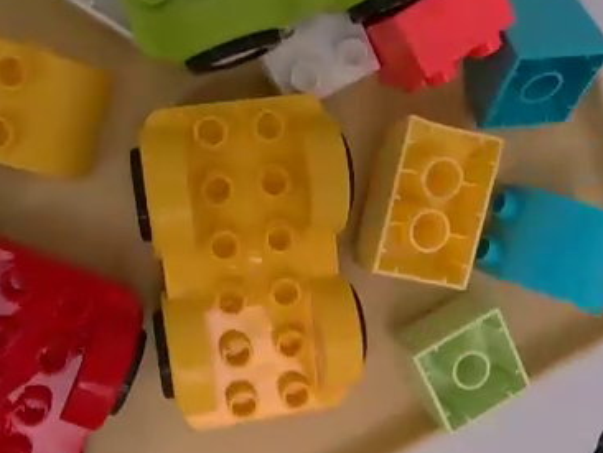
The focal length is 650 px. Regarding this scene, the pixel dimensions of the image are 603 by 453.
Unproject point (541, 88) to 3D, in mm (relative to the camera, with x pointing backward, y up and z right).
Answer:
(-206, 44, 76)

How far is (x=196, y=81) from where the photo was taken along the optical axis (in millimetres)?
196

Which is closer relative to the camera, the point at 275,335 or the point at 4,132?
the point at 4,132

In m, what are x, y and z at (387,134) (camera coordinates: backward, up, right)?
(-0.202, 0.029, 0.027)

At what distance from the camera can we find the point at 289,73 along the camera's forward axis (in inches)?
7.58

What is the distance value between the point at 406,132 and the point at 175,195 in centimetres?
7.0

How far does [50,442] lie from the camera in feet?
0.57

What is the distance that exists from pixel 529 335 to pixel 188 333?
12.7 cm

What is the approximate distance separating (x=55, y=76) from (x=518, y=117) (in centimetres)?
14.3

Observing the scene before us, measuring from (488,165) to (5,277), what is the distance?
0.14 metres

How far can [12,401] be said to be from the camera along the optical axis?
171mm

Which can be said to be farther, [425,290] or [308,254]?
[425,290]

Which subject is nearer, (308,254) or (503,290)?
(308,254)

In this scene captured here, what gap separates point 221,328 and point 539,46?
124 mm

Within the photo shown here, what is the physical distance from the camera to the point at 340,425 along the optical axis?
223 millimetres

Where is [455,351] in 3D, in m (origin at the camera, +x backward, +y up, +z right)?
(-0.208, -0.040, 0.049)

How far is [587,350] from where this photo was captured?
236mm

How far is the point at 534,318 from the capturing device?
0.23 m

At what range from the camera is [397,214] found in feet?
0.65

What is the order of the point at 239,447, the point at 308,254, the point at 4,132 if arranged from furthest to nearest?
the point at 239,447, the point at 308,254, the point at 4,132

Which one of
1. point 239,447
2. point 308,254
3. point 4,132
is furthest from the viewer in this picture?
point 239,447

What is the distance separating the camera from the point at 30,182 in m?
0.19
